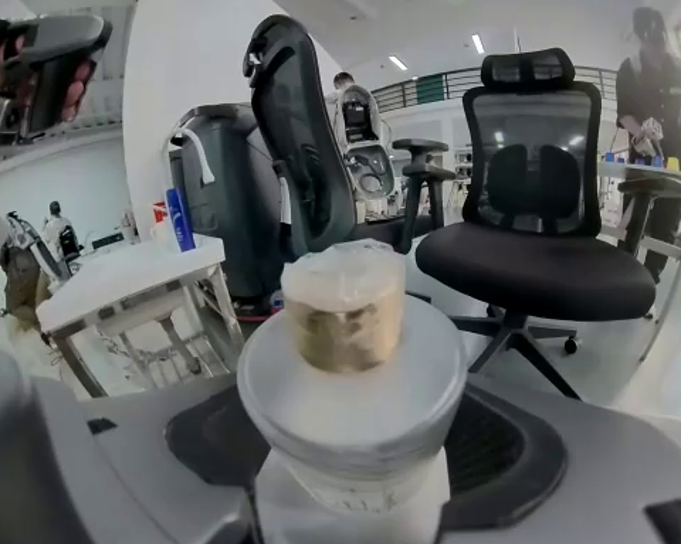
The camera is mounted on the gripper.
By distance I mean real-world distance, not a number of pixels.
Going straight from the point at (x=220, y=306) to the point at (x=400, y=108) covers 689.5 centimetres.
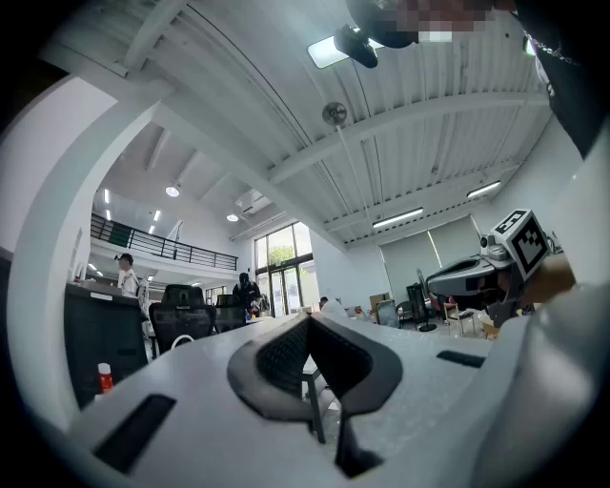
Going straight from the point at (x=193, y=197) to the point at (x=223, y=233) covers 250.2 centimetres.
